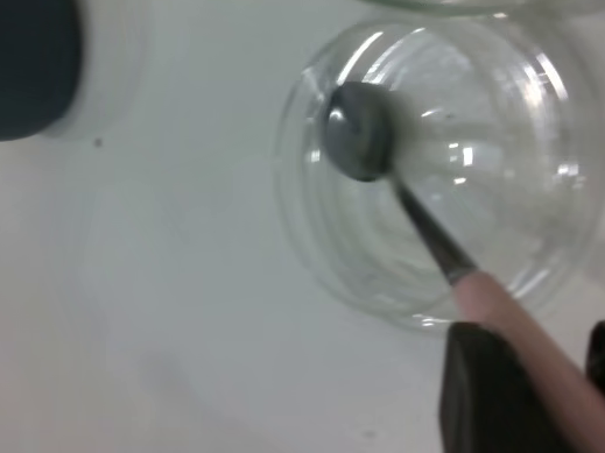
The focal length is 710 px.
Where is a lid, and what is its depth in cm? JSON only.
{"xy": [503, 158], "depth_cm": 17.7}
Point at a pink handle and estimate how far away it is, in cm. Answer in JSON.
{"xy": [585, 417], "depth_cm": 10.0}
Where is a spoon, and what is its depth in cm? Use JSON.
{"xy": [360, 135], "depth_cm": 20.2}
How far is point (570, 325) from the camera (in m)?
0.17
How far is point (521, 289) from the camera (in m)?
0.17
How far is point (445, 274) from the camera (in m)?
0.19
